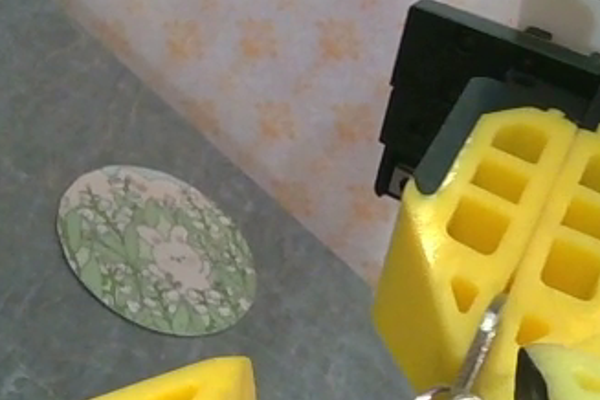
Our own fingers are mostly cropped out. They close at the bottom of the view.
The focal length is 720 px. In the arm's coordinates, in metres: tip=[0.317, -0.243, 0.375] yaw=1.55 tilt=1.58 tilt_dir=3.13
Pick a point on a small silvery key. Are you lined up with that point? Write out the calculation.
Small silvery key: pixel (481, 353)
Spot straight below the gripper: below the image
Gap right in the image ≈ 0.019 m
Gap up in the image ≈ 0.018 m
Image right, in the arm's axes = (cos(yaw), sin(yaw)) = (cos(1.55), sin(1.55)) = (0.021, 1.000)
Image up, in the arm's axes = (-sin(yaw), cos(yaw)) = (-1.000, 0.021)
Move = gap right × image right + gap up × image up = 0.019 × (0.021, 1.000) + 0.018 × (-1.000, 0.021) = (-0.018, 0.019) m
Target = tip + move = (0.317, -0.243) + (-0.018, 0.019) = (0.299, -0.224) m
Length of the move = √((-0.018)² + 0.019²) = 0.026 m
Lined up (within 0.02 m)? 0.026 ≥ 0.02, so no
